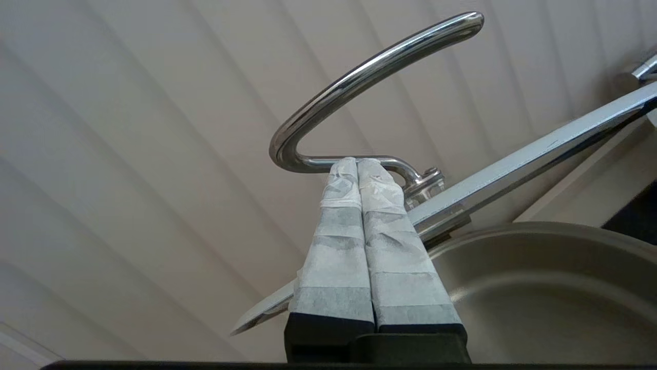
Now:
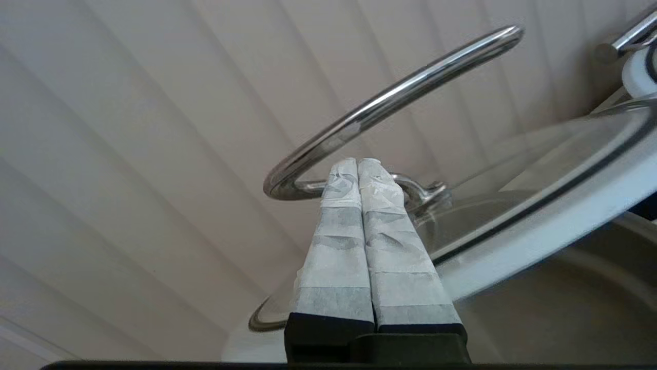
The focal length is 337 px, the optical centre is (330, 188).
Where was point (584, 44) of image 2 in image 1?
[602, 71]
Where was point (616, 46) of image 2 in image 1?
[636, 75]
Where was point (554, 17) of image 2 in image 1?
[573, 43]
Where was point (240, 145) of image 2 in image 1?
[252, 155]
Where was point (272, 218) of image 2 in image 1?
[279, 228]
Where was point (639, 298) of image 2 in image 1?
out of view
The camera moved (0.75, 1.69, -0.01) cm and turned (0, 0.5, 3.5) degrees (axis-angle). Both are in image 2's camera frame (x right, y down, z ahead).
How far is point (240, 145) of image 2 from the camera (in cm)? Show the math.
Match in image 1: (252, 155)
Lens distortion: small
Without the rotation = (252, 155) rotated by (0, -0.5, -3.5) degrees = (247, 160)
Shift in y = 160 - 145 = 15 px
Pixels from centre = 160 - 188 = -28 px
Depth = (focal length × move down - pixels from centre × move ahead) / shift = (337 × 1.69 - (-28) × (-0.01)) / 15 = (569.53 - 0.28) / 15 = 569.25 / 15 = 38.0 cm
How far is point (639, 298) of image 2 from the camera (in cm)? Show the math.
Match in image 1: out of view, so can't triangulate
Depth by eye ≈ 29.8 cm
